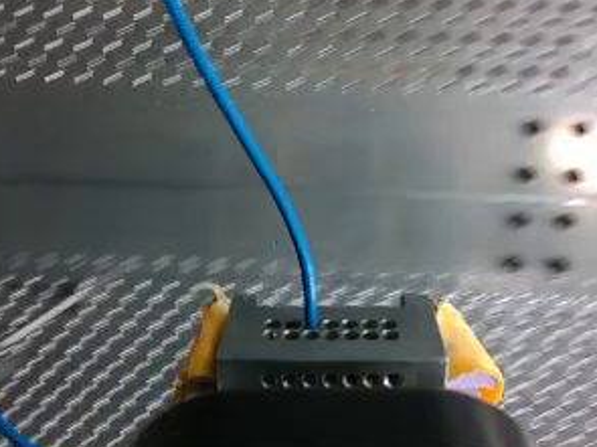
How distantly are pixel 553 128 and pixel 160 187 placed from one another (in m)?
0.265

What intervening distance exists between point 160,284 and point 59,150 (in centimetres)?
11.4

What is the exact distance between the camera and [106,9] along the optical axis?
406 mm

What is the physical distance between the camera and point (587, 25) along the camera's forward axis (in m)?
0.383

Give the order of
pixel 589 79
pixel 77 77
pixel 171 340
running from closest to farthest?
pixel 589 79
pixel 77 77
pixel 171 340

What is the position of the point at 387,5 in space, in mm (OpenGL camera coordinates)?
(57, 139, -391)

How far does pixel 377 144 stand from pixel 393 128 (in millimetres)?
15

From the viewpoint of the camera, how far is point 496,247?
412mm

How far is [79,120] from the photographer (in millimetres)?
421

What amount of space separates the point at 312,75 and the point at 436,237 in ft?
0.449

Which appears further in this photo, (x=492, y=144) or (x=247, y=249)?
(x=247, y=249)

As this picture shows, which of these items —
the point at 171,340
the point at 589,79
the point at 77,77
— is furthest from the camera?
the point at 171,340

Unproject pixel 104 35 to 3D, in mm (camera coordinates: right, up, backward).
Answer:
(-127, 123, -409)

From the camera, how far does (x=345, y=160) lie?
410 mm

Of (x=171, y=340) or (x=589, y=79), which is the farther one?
(x=171, y=340)

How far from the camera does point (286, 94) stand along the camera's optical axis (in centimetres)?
40.6

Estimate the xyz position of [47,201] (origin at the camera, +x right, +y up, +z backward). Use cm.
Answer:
(-17.4, 1.5, -43.3)

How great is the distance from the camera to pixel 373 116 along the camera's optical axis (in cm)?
40.4

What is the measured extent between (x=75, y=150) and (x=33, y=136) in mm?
30

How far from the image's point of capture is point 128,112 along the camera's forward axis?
417 millimetres

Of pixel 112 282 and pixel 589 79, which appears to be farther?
pixel 112 282

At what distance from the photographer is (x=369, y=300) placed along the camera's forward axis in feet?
1.402

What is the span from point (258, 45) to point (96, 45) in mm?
107
